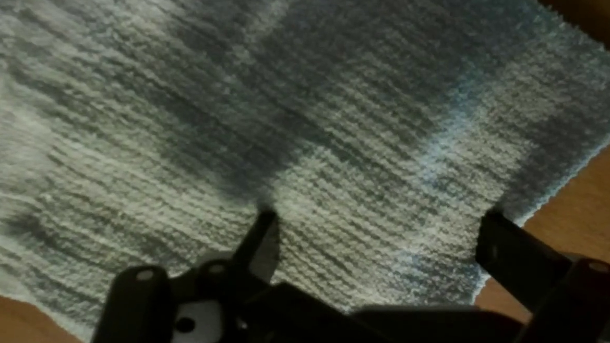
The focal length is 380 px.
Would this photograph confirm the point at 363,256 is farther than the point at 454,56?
Yes

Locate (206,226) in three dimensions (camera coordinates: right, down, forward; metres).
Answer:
(-0.039, 0.022, 0.152)

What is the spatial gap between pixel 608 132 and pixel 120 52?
0.578ft

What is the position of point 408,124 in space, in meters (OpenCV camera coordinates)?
(0.038, -0.017, 0.138)

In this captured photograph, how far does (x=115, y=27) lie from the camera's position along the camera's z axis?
128mm

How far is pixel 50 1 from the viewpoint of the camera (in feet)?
0.413

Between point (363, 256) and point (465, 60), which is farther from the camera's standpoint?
point (363, 256)

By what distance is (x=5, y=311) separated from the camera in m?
0.173

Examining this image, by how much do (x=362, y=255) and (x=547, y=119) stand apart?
8.5cm

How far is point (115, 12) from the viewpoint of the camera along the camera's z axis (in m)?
0.127

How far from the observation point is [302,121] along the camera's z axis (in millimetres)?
138

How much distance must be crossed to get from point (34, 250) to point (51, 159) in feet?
0.132

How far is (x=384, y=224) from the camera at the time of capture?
0.150 m

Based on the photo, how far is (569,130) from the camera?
139 millimetres

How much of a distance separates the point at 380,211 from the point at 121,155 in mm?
100

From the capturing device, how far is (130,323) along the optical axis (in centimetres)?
8.8

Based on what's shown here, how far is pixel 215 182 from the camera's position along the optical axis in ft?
0.478

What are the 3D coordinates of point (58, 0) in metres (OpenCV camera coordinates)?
(-0.081, -0.057, 0.126)

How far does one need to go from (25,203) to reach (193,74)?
86 mm

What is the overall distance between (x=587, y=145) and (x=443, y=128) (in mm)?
55
